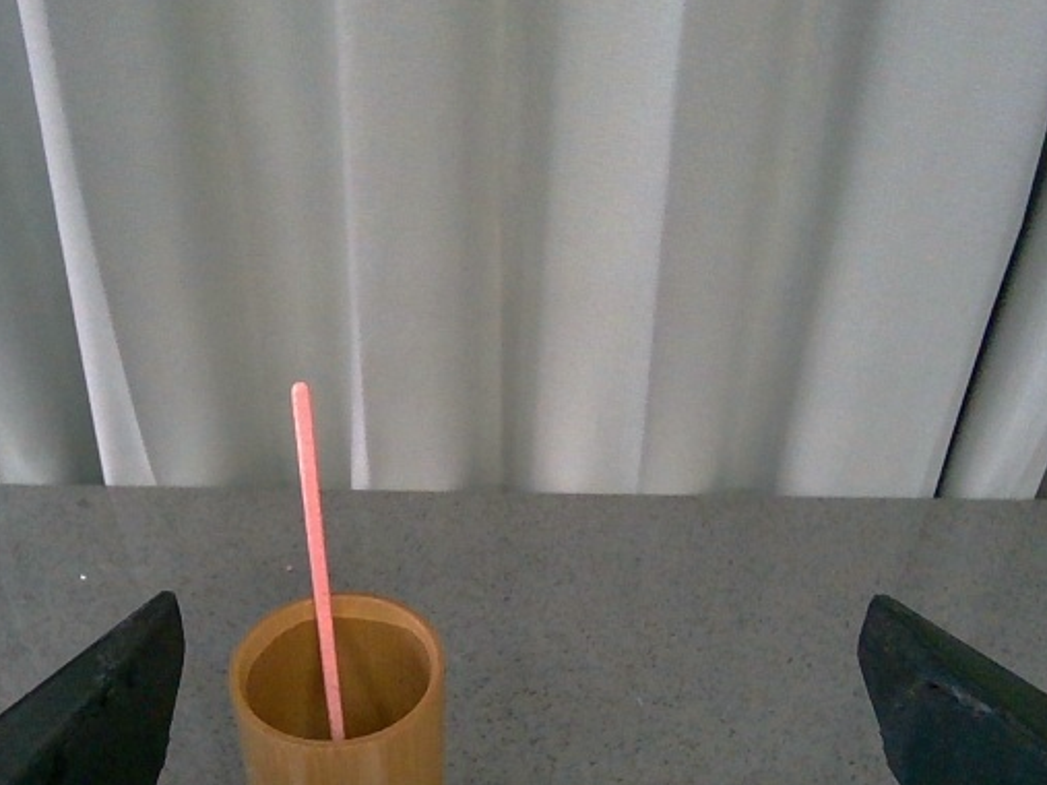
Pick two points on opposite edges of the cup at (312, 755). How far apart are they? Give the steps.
True span ≈ 7.5 cm
Opposite edges: (242, 755), (442, 755)
Span in the image = 442 - 242 = 200 px
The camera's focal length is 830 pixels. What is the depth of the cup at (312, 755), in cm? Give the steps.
Depth = focal length * true span / span in the image = 830 * 7.5 / 200 = 31.1 cm
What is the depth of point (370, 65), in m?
0.481
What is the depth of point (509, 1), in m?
0.491
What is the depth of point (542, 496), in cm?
63.6
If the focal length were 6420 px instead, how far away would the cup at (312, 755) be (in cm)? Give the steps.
Depth = focal length * true span / span in the image = 6420 * 7.5 / 200 = 240.8 cm
